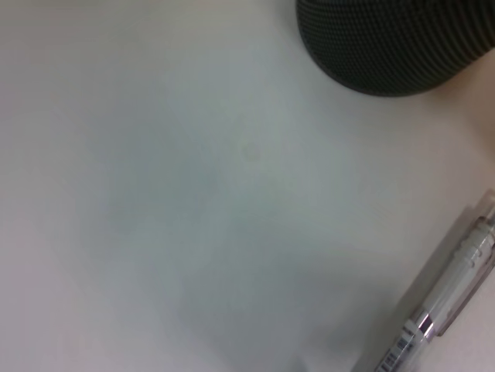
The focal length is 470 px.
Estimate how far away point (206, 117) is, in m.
0.198
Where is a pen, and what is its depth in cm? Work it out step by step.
Pixel: (452, 297)
Opposite edges: (434, 285), (463, 306)
Size in the image = √((463 − 434)² + (306 − 285)²) = 36 px
Real size ≈ 1.4 cm
Depth = focal length × real size ÷ size in the image = 470 × 1.4 ÷ 36 = 18.3 cm
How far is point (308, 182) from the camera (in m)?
0.195
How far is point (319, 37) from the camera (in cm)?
17.4
